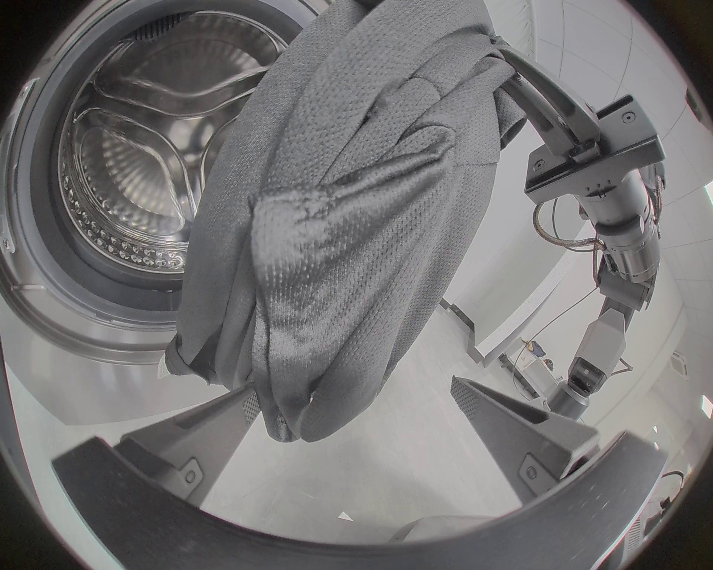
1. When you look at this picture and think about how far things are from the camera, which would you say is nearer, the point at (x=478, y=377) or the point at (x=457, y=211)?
The point at (x=457, y=211).
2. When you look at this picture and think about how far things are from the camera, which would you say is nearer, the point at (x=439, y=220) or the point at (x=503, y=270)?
The point at (x=439, y=220).
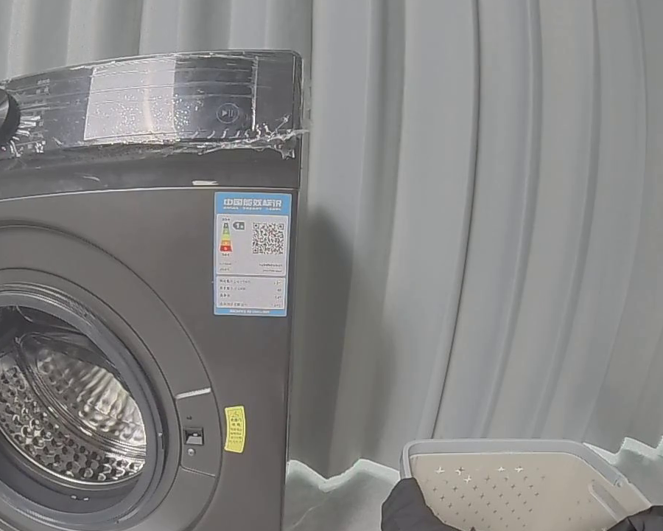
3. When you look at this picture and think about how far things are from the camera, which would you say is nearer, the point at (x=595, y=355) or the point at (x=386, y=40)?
The point at (x=386, y=40).
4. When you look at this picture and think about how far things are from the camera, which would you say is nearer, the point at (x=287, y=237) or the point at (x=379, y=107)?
The point at (x=287, y=237).
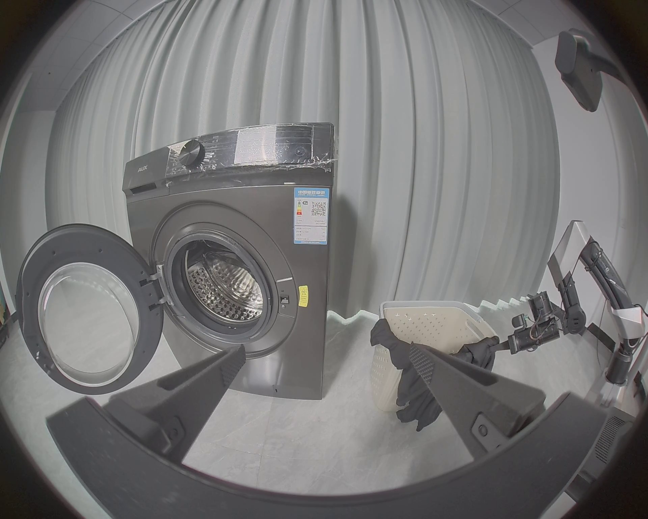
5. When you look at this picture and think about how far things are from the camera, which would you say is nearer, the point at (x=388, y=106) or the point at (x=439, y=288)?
The point at (x=388, y=106).
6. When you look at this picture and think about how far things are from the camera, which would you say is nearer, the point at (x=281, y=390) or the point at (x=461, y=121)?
The point at (x=281, y=390).
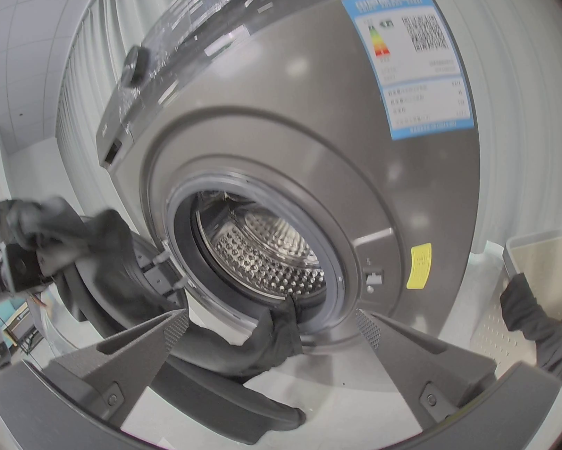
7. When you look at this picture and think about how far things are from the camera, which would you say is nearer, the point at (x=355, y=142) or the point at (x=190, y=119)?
The point at (x=355, y=142).
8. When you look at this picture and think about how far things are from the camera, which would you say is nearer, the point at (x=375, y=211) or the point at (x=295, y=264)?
The point at (x=375, y=211).
